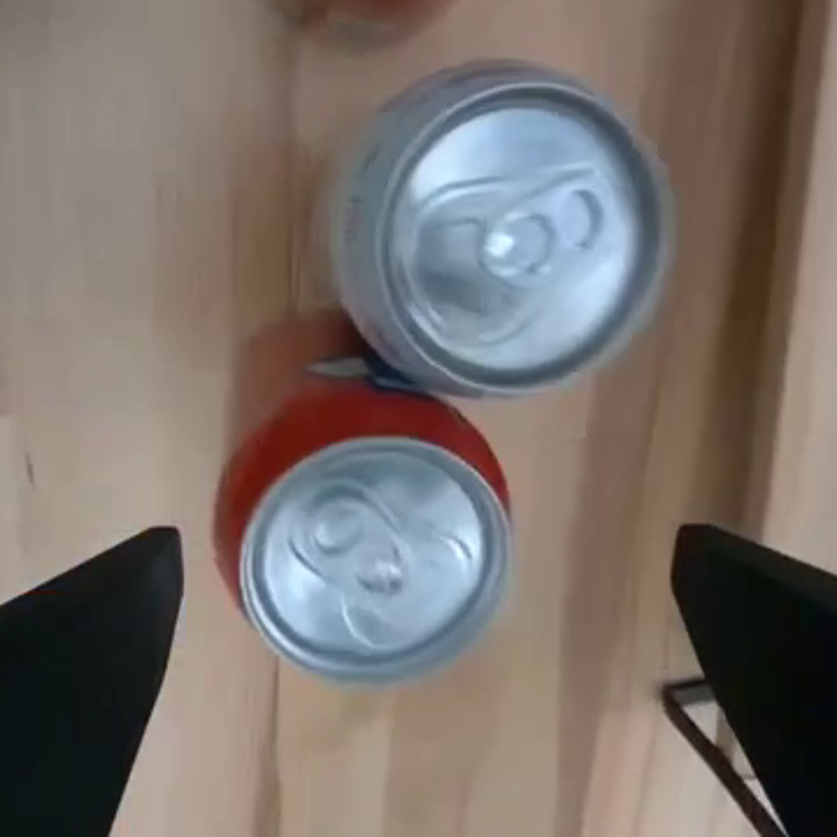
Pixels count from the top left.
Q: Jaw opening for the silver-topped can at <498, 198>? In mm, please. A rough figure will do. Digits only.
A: 60
